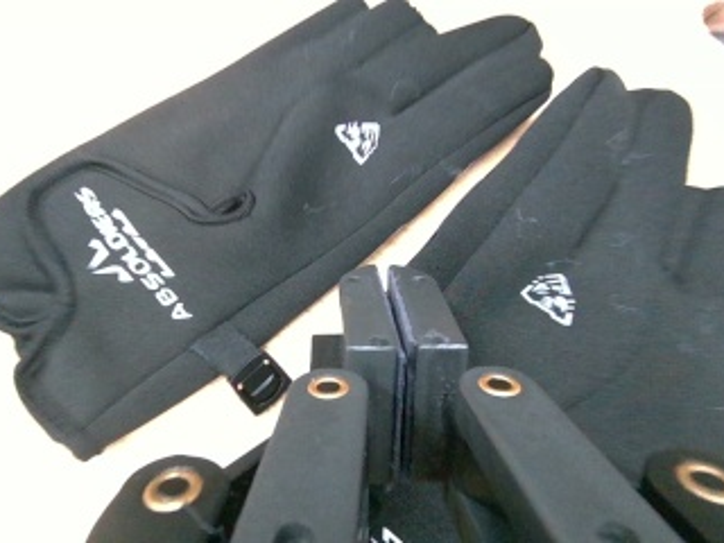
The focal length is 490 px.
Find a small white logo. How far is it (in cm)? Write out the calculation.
Location: (546, 292)
Edges: (535, 281), (574, 308)
Size in the image = √((574 - 535)² + (308 - 281)²) = 47 px
Real size ≈ 1.2 cm
Depth = focal length × real size / size in the image = 490 × 1.2 / 47 = 12.5 cm
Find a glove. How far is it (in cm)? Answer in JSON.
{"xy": [143, 261], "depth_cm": 13.5}
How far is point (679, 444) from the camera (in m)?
0.11
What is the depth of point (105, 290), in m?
0.13
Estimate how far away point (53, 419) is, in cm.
11.7
